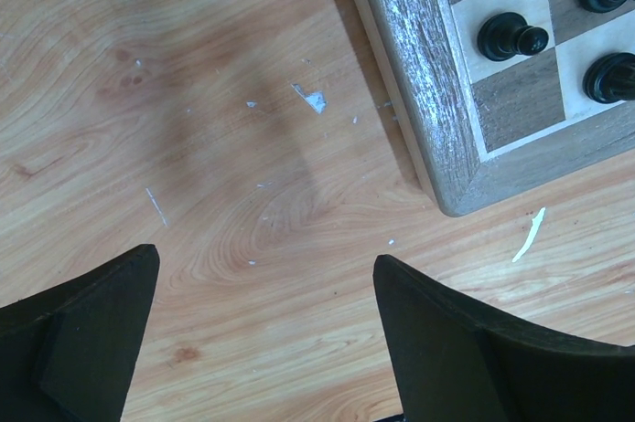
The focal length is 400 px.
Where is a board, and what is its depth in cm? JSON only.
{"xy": [505, 127], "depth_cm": 15.3}
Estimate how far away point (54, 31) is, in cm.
16.3
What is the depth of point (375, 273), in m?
0.15
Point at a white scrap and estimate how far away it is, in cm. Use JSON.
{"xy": [537, 220], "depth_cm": 20.3}
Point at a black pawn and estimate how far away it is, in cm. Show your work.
Position in the image: (508, 38)
Edge pixels: (478, 41), (543, 29)
Span in pixels = √((543 - 478)² + (41 - 29)²) = 66 px
Real span ≈ 2.1 cm
Distance from the camera = focal length · real span / span in pixels = 400 · 2.1 / 66 = 12.7 cm
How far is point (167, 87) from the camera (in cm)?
17.3
